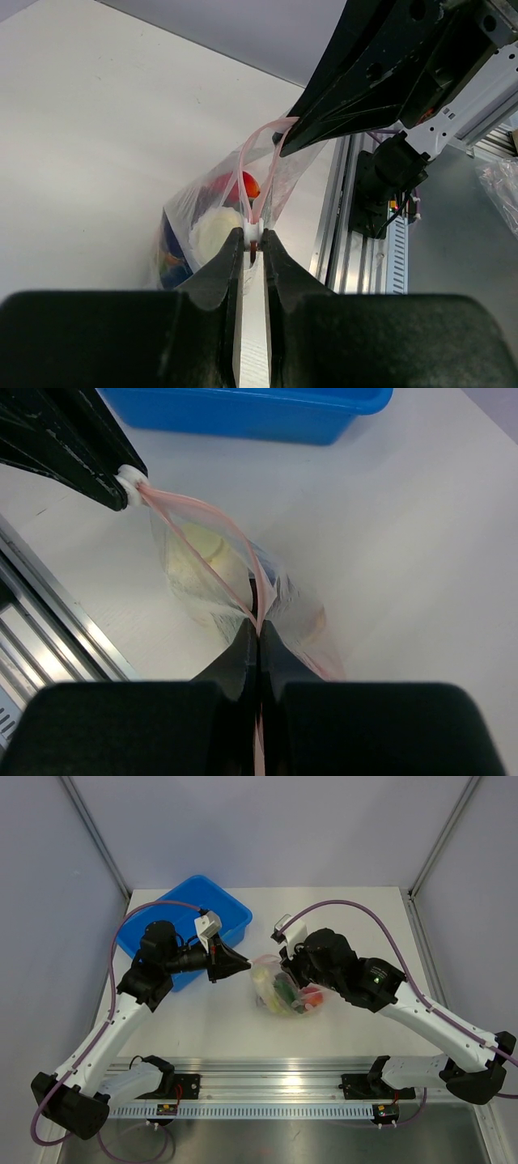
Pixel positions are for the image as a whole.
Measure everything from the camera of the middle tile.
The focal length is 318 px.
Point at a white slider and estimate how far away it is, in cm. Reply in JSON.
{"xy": [129, 475], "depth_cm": 12.7}
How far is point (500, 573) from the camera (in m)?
0.495
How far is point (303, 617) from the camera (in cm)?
44.7
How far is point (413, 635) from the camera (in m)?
0.463
